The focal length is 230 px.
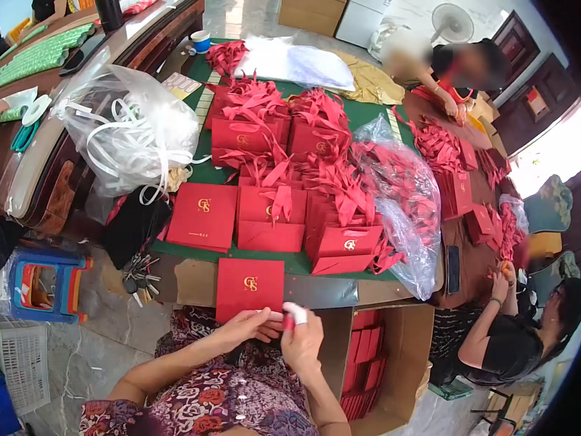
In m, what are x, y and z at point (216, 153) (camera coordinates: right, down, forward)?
(-0.161, -0.142, 0.461)

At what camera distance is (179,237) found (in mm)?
432

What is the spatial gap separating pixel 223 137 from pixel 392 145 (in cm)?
43.3

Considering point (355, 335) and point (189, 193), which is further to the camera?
point (355, 335)

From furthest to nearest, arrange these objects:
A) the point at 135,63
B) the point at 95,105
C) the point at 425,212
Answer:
the point at 425,212, the point at 135,63, the point at 95,105

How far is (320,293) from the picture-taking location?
499 mm

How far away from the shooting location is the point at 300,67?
0.615 meters

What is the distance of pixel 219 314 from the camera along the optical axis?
42.2 cm

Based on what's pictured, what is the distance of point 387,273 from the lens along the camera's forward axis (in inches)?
20.99

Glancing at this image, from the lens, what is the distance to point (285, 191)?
451 millimetres

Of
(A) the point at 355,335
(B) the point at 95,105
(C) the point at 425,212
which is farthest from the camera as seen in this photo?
(A) the point at 355,335

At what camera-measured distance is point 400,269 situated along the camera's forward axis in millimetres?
540

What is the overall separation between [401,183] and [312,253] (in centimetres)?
29.1

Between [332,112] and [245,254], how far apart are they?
38.9 centimetres

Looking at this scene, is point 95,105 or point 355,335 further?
point 355,335

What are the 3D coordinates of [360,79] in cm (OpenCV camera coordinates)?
(30.6, -56.0, 76.2)

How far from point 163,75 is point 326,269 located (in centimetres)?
78.1

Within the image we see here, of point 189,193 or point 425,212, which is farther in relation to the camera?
point 425,212

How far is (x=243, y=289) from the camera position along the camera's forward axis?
44.7cm

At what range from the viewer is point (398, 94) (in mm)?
796

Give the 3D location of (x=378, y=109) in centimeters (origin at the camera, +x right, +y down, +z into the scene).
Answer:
(35.7, -41.6, 75.3)

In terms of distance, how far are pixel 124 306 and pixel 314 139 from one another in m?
0.988

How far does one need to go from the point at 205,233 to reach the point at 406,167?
1.693 feet
